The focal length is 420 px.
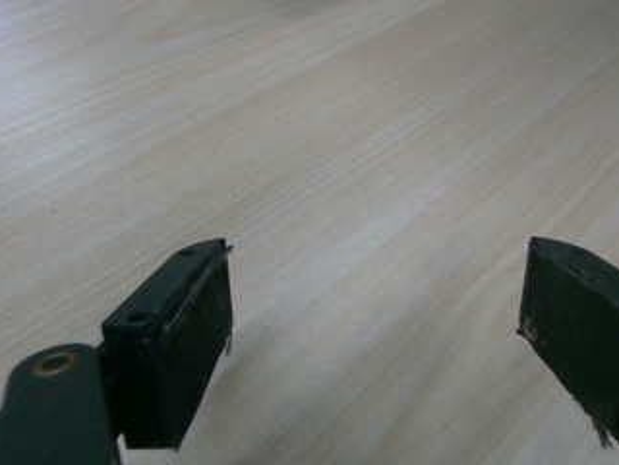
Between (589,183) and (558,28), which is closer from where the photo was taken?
(589,183)

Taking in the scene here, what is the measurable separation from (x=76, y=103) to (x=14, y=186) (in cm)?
4.0

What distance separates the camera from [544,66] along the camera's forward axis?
0.192 m

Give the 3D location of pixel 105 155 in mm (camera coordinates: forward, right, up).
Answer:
(150, -70, 26)

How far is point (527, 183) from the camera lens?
6.01 inches

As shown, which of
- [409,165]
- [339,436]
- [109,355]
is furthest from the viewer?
[409,165]

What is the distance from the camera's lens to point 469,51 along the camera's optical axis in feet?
0.636

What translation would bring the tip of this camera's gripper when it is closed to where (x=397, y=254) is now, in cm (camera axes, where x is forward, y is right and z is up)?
(2.2, 0.9, 0.0)

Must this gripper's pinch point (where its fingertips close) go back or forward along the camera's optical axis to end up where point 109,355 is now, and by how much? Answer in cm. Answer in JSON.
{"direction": "back", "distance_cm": 4.6}

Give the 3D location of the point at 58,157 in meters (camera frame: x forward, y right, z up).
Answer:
(0.149, -0.084, 0.025)

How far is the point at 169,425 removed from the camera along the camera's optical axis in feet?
0.223

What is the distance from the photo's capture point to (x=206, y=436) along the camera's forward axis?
0.345 feet

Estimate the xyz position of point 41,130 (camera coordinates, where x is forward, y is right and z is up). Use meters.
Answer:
(0.155, -0.094, 0.036)

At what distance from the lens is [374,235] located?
0.138m

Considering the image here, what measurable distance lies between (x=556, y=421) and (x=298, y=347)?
0.073 meters

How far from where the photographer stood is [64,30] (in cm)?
18.5

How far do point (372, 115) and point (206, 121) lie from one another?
6.4 cm

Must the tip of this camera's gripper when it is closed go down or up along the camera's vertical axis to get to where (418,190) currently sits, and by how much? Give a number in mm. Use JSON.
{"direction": "up", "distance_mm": 22}

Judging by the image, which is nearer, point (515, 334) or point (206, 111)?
point (515, 334)

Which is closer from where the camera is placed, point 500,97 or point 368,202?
point 368,202

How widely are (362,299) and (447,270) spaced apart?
30 mm

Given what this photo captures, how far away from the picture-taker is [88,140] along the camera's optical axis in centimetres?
15.4

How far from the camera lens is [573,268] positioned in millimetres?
75

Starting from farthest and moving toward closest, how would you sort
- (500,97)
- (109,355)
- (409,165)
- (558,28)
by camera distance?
(558,28)
(500,97)
(409,165)
(109,355)

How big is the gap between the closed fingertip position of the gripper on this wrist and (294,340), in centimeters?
3.3

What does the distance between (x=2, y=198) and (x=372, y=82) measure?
140mm
